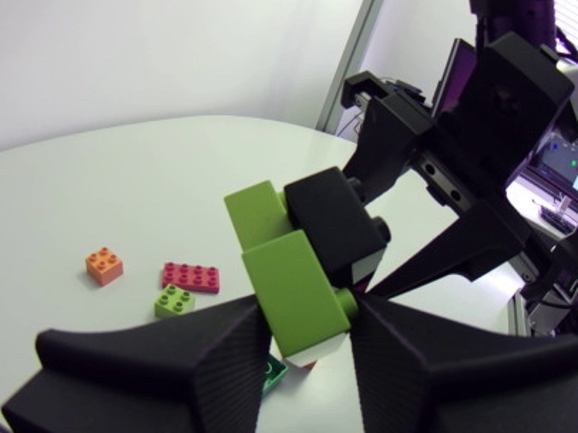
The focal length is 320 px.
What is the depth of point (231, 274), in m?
0.371
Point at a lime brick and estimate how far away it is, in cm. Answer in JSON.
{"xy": [293, 271], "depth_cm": 9.1}
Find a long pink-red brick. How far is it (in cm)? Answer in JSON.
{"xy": [190, 277], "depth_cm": 33.0}
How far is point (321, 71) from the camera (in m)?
1.278
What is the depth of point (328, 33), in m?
1.166
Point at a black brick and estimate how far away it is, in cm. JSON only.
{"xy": [335, 224], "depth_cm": 9.9}
